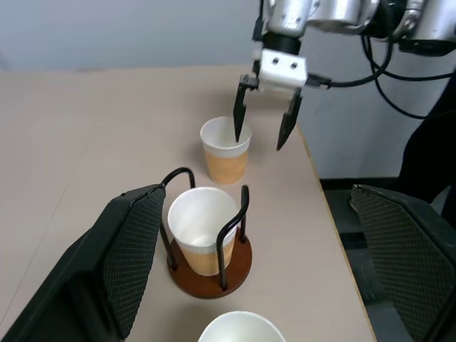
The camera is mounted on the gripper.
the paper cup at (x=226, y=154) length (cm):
9.8
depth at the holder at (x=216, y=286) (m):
0.326
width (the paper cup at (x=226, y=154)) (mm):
62
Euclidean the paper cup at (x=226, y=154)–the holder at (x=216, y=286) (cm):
16.6
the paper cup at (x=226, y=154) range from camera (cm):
37.8
